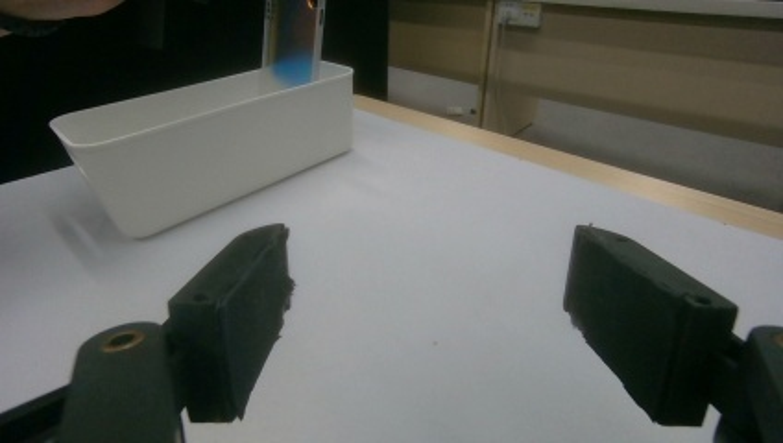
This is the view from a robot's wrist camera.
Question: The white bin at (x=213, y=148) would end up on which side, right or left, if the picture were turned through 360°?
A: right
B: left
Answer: B

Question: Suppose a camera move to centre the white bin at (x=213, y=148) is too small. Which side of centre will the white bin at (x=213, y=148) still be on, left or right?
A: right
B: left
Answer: B

